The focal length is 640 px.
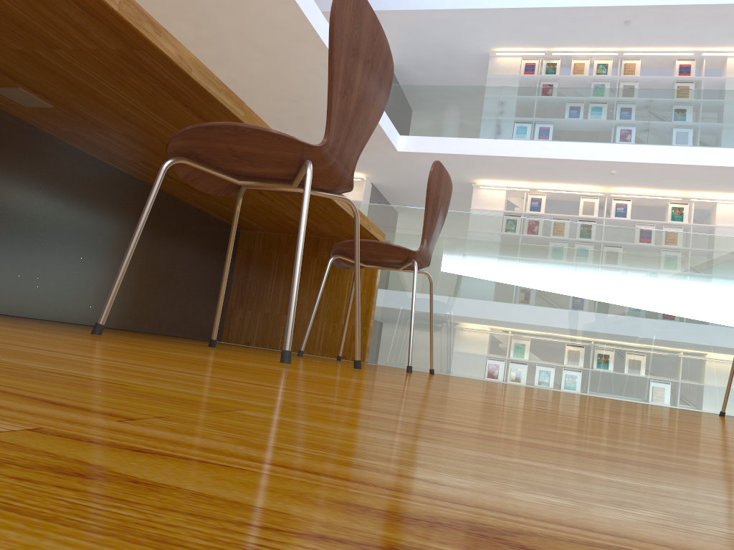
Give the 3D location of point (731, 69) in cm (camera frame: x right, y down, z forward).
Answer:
(491, -277, 857)

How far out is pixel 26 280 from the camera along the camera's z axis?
74.7 inches

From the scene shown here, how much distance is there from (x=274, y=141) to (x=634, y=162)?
735 cm

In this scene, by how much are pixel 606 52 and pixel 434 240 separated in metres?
7.99

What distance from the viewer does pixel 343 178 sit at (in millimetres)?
1313

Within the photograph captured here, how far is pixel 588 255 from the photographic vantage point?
287cm

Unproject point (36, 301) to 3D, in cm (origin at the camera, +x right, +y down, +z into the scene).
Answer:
(-101, 8, 194)

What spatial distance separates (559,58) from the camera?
928 cm

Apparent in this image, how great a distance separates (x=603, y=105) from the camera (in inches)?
309

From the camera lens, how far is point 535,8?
822cm

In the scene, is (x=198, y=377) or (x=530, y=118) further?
(x=530, y=118)

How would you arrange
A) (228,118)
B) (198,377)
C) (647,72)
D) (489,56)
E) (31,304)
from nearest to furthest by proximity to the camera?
(198,377) → (228,118) → (31,304) → (489,56) → (647,72)

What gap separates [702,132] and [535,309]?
592 centimetres

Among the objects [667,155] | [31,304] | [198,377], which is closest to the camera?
[198,377]

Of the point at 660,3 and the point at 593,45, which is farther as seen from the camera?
the point at 593,45

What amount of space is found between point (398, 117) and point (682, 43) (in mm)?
3920

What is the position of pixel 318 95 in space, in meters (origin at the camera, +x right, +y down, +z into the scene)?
(-0.55, -2.03, 7.19)

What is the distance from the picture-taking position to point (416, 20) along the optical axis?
29.2ft

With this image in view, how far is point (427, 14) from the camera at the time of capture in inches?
343

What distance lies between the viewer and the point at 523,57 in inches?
370

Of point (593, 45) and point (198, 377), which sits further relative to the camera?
point (593, 45)

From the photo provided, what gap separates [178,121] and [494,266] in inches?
67.7

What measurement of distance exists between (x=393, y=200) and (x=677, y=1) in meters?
5.06
